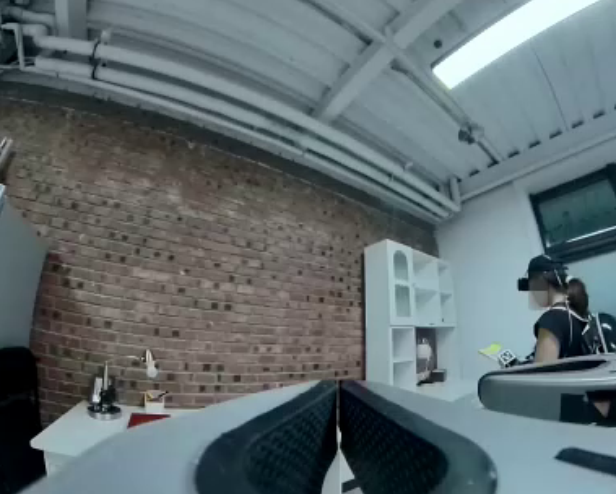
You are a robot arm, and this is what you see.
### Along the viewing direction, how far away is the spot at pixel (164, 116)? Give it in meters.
Depth: 1.511 m.

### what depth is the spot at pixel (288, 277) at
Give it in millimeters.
Depth: 1646 mm.

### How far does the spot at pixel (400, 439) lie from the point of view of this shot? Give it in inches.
Maybe 2.4 in.

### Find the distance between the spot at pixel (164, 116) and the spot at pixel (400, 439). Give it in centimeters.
They're about 202.9 cm apart.

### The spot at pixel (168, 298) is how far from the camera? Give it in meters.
Its depth is about 1.244 m.

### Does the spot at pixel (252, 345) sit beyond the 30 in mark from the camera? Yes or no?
Yes.

